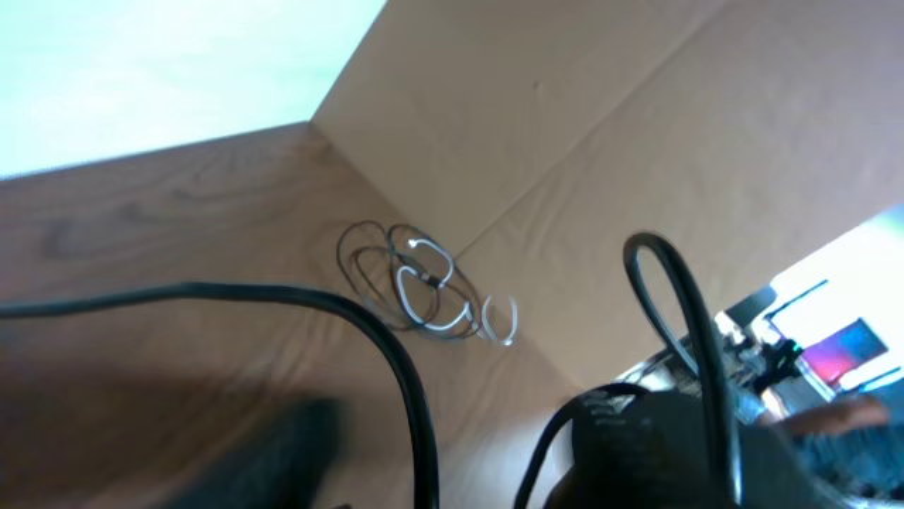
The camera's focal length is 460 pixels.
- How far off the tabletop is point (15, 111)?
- About 0.088 m
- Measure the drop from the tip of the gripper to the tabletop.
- About 0.392 m
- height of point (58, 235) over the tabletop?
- About 0.000 m
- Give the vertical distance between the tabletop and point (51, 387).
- About 0.000 m
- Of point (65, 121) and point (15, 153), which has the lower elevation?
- Point (15, 153)
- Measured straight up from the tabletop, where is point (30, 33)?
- About 0.169 m
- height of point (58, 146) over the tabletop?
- About 0.036 m
